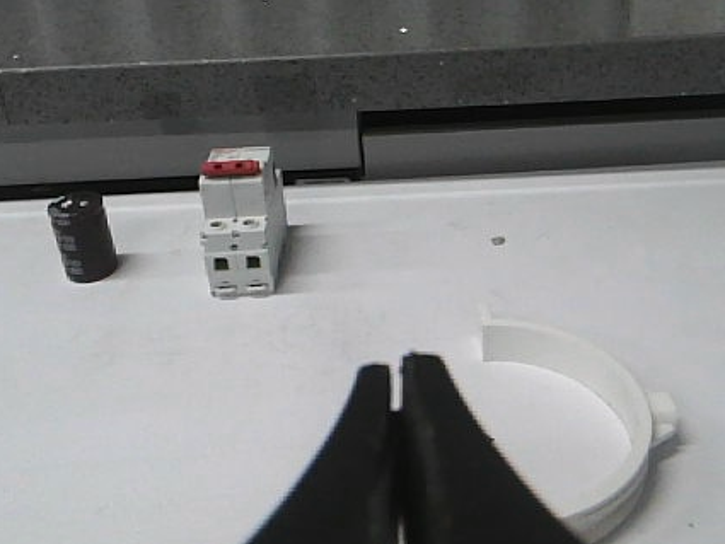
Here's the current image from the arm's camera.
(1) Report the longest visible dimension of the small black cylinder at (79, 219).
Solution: Approximately 5.3 centimeters.
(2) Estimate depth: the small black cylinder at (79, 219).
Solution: 47.6 centimeters from the camera.
